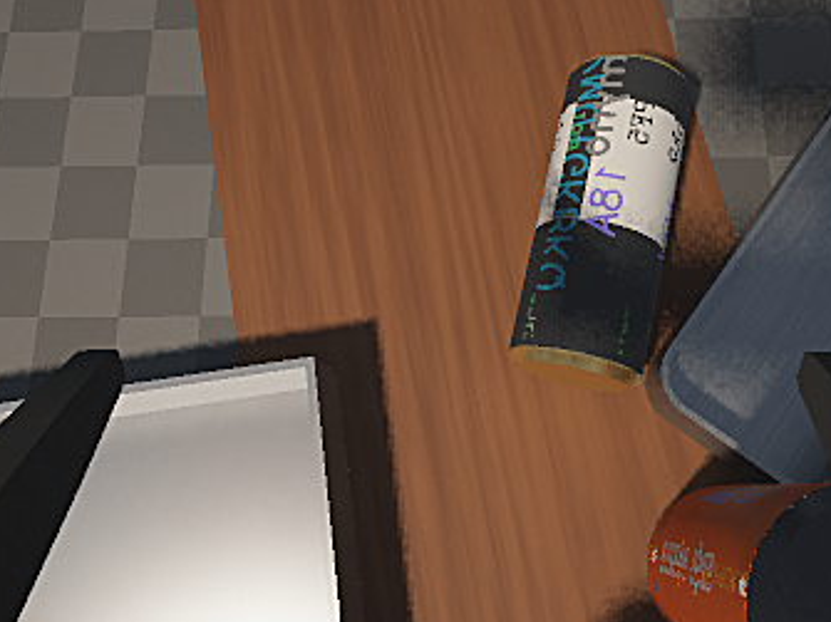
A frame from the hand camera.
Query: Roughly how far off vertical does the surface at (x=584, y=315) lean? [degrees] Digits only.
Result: 85
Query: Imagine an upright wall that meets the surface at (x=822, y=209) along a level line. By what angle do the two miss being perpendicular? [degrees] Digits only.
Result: 0
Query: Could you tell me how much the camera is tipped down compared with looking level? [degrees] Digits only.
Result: 76
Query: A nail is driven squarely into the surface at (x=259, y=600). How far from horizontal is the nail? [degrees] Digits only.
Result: 90
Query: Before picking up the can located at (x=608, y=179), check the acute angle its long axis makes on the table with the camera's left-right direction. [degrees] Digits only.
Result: 76
